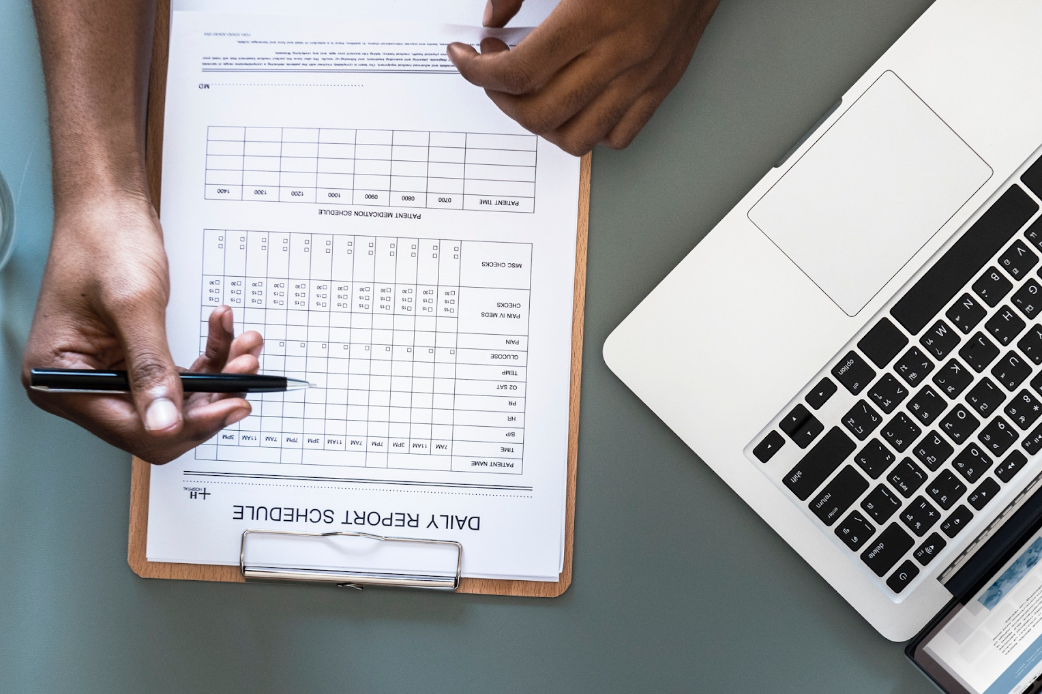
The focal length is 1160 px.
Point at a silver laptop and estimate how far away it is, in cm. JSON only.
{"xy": [967, 305], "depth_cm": 56.5}
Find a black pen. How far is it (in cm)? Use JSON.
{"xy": [123, 383], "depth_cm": 52.0}
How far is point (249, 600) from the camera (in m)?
0.600
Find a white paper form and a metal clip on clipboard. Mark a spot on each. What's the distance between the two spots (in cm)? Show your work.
White paper form: pixel (368, 277), depth ≈ 58.8 cm
Metal clip on clipboard: pixel (370, 570), depth ≈ 58.9 cm
Offset across the image ≈ 14.9 cm
Depth offset = 58.9 − 58.8 = 0.1 cm
Total distance = √(offset across the image² + depth offset²) = √(14.9² + 0.1²) = 14.9 cm
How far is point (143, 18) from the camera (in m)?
0.569
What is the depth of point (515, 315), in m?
0.588
